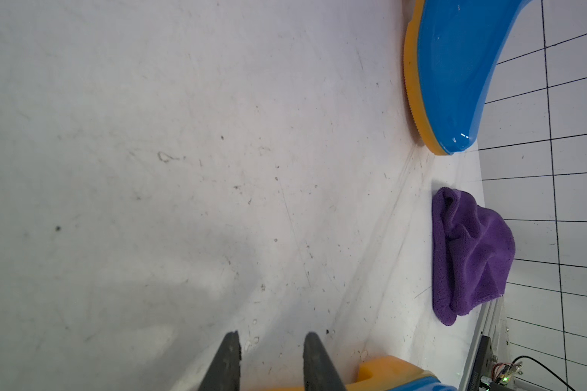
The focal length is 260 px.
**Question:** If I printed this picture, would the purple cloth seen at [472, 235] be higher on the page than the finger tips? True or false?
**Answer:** True

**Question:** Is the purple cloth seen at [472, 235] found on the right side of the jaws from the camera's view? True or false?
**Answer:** True

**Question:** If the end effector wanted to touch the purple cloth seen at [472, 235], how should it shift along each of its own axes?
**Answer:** Right: 8.6 in / down: 2.5 in / forward: 6.2 in

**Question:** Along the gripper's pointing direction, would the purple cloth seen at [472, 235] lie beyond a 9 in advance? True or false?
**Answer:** False

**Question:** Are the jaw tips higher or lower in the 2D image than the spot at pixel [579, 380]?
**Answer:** Higher

